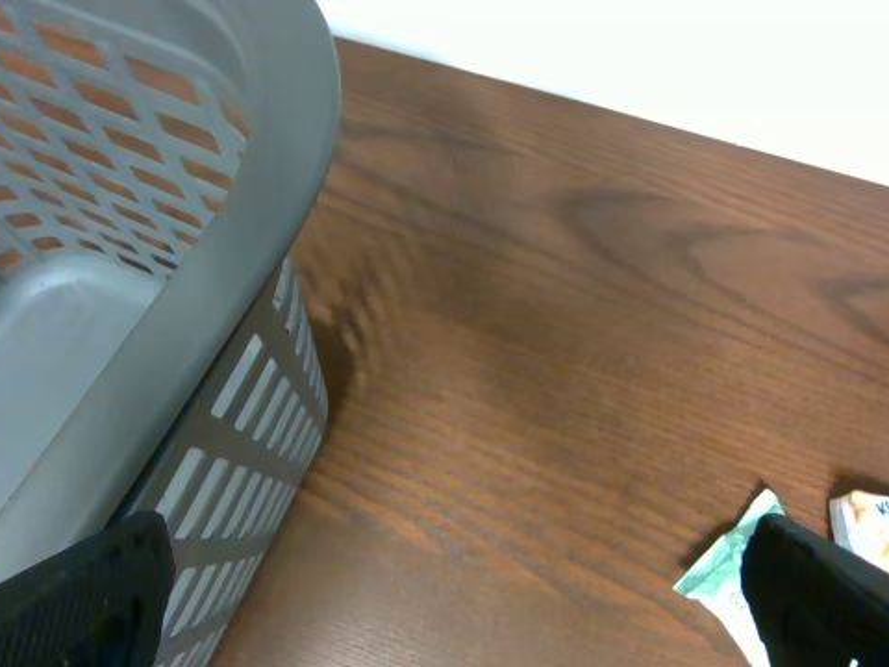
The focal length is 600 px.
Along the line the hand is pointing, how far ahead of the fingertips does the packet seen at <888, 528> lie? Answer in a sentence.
The approach-axis offset between the TCP and the packet seen at <888, 528> is 17.8 cm.

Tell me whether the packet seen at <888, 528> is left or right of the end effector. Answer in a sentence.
To line up with the packet seen at <888, 528>, the gripper must shift right.

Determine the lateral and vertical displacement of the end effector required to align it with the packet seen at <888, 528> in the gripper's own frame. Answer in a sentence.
The alignment correction needed for the packet seen at <888, 528> in the gripper's own frame is 24.0 cm right and 16.9 cm down.

